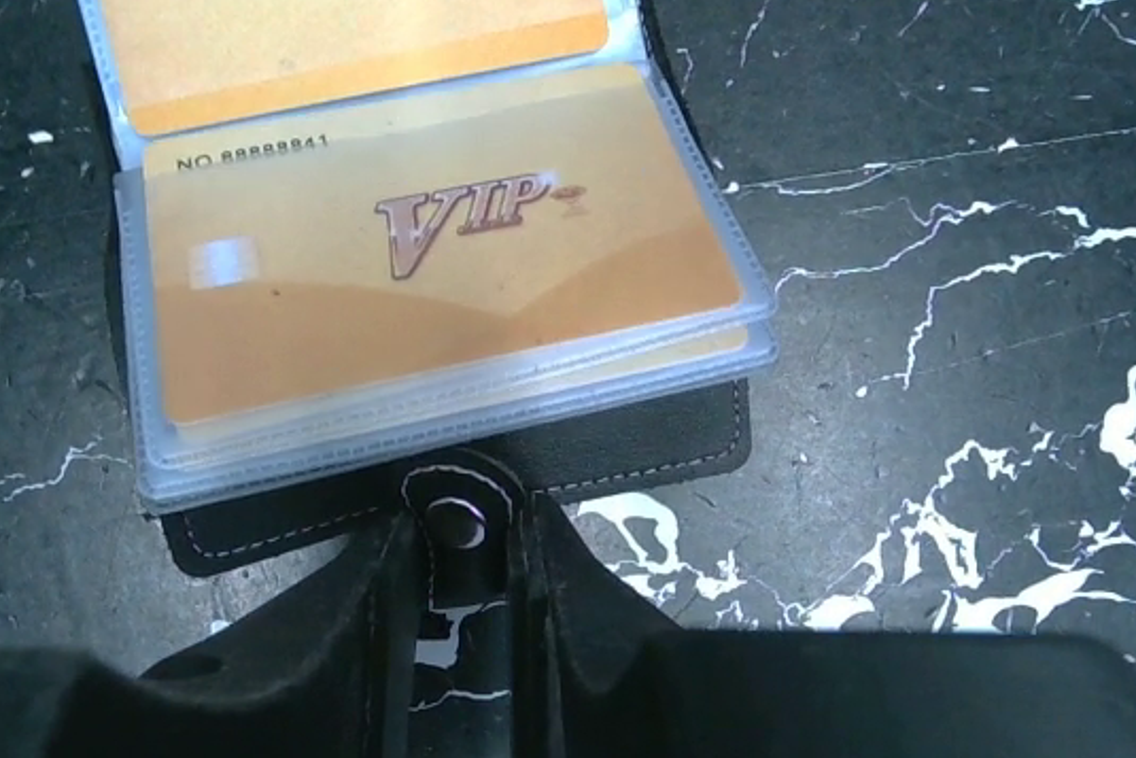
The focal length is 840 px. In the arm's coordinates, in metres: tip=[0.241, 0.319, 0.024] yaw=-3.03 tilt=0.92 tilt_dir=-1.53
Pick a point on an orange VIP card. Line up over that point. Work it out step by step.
Orange VIP card: pixel (446, 247)
Spot straight below the gripper: (465, 507)
Gap right in the picture ≈ -0.004 m
Gap up in the picture ≈ 0.042 m
Picture right, in the arm's axes = (cos(yaw), sin(yaw)) = (cos(-3.03), sin(-3.03)) = (-0.994, -0.111)
Picture up, in the arm's axes = (-sin(yaw), cos(yaw)) = (0.111, -0.994)
Move = gap right × picture right + gap up × picture up = -0.004 × (-0.994, -0.111) + 0.042 × (0.111, -0.994) = (0.009, -0.041) m
Target = tip + move = (0.241, 0.319) + (0.009, -0.041) = (0.250, 0.278) m
Length of the move = √(0.009² + (-0.041)²) = 0.042 m
Already lined up (within 0.02 m)? 0.042 ≥ 0.02, so no
